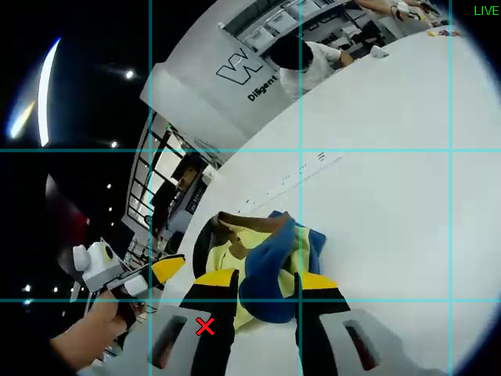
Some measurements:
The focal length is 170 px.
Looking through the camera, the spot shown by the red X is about fifty-three millimetres away.
